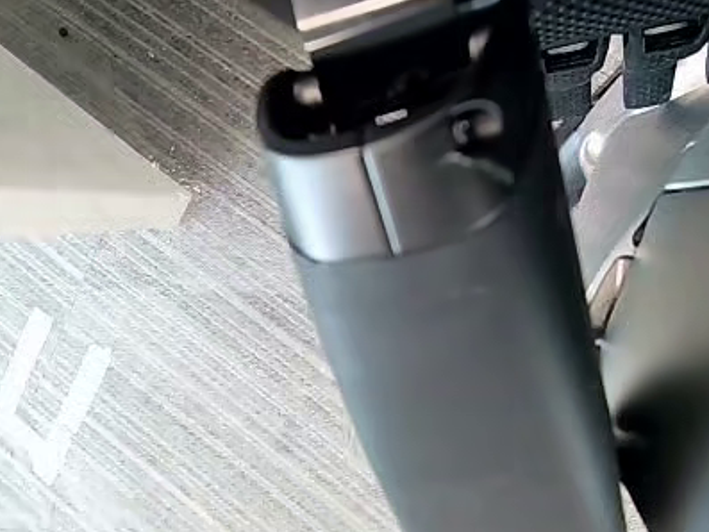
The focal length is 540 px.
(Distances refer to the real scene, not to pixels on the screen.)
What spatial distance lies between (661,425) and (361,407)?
0.139 feet

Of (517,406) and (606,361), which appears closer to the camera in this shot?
(517,406)

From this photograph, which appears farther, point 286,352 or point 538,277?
point 286,352

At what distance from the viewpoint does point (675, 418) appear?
0.066 m

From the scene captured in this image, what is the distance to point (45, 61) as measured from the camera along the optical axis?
0.744m

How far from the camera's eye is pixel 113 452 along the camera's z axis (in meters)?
0.783

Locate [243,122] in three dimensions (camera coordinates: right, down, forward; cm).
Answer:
(-13.6, -18.0, 70.1)

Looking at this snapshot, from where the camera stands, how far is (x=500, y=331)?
0.159 feet

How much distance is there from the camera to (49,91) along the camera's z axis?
0.746 metres

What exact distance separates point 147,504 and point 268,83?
849 mm

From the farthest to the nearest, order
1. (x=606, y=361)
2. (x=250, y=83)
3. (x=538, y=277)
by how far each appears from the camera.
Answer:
(x=250, y=83) > (x=606, y=361) > (x=538, y=277)

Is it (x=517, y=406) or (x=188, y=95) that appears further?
(x=188, y=95)

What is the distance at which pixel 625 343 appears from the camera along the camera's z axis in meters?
0.080

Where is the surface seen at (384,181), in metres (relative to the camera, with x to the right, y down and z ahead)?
(0.003, -0.007, 0.045)

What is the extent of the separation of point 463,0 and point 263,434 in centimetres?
74.1

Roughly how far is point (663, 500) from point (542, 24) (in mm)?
60

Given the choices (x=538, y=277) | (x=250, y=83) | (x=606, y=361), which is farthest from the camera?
(x=250, y=83)

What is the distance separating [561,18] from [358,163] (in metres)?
0.036

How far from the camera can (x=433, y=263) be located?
0.047 metres

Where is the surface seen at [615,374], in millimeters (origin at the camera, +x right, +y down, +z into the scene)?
(40, 17, 79)

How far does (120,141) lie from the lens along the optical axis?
0.737 m

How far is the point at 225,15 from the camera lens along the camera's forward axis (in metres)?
0.692
